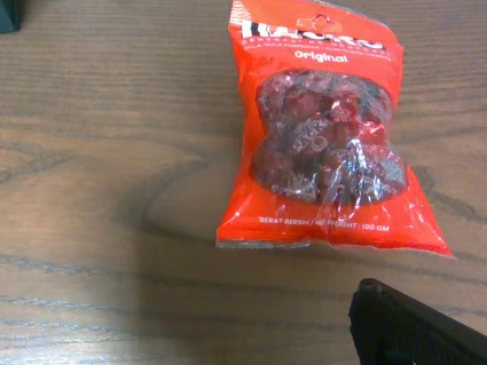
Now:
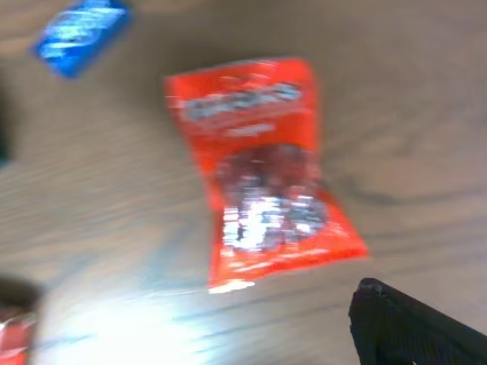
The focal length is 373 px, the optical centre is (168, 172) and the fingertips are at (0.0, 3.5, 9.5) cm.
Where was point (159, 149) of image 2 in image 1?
[196, 70]
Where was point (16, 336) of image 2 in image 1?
out of view
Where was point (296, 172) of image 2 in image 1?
[368, 110]
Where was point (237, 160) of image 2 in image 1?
[295, 81]
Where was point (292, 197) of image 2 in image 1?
[359, 139]
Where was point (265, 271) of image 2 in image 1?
[299, 236]
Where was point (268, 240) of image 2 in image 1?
[312, 190]
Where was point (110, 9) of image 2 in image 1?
out of view
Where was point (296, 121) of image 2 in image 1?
[375, 64]
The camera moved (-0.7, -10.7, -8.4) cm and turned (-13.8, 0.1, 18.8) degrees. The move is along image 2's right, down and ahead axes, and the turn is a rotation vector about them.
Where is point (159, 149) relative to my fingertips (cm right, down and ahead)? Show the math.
In image 1: (196, 70)
Lens distortion: small
Without the rotation = (196, 70) rotated by (13.8, -0.1, -18.8) degrees = (145, -38)
Disparity in y = -38 − 149 = -187 px
Pixels from centre = -38 − 172 = -210 px
Depth = (focal length × move down − pixels from centre × move ahead) / disparity = (373 × (-10.7) − (-210) × (-8.4)) / (-187) = (-3991.1 − 1764) / (-187) = -5755.1 / (-187) = 30.8 cm
Right of the camera = (x − centre x) × depth / focal length = (159 − 168) × 30.8 / 373 = -0.7 cm
Down from the camera = (y − centre y) × depth / focal length = (149 − 172) × 30.8 / 373 = -1.9 cm
From the fingertips = (right, down, depth) − fingertips = (-0.7, -1.9, 30.8) − (0.0, 3.5, 9.5) = (-0.7, -5.4, 21.3) cm
Between the fingers? no
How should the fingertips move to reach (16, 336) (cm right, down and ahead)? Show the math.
In image 1: out of view, so can't triangulate
Depth by eye ≈ 26.7 cm
Right of the camera ≈ -11.0 cm
Down from the camera ≈ 11.9 cm
From the fingertips = (right, down, depth) − fingertips = (-11.0, 11.9, 26.7) − (0.0, 3.5, 9.5) = (-11.0, 8.4, 17.2) cm
Between the fingers? no
